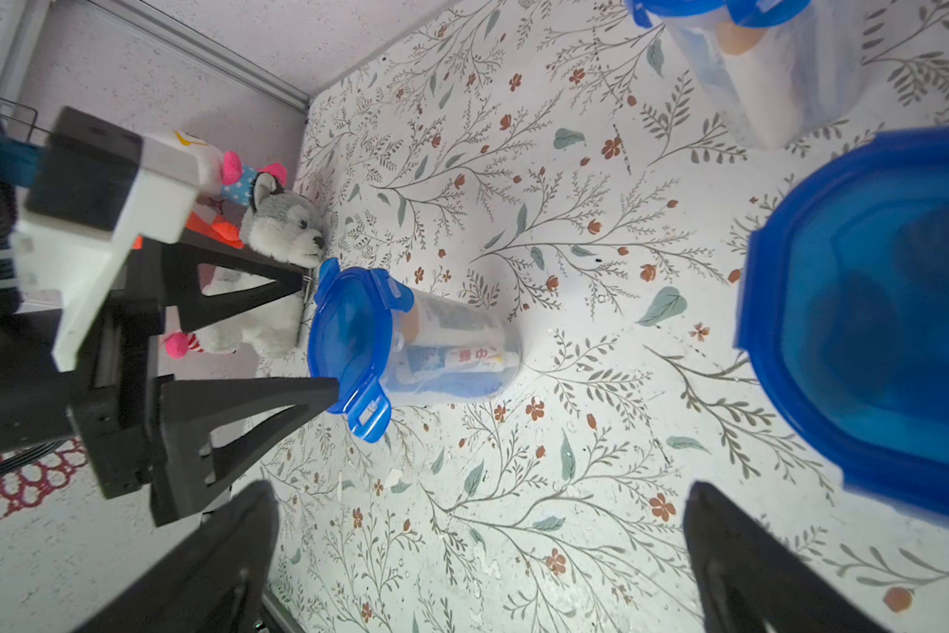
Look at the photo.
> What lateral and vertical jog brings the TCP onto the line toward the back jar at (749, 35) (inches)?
right: 4, then up: 4
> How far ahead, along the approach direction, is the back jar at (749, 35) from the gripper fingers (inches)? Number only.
5
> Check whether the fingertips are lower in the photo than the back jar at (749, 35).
yes
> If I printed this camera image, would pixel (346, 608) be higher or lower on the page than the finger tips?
lower
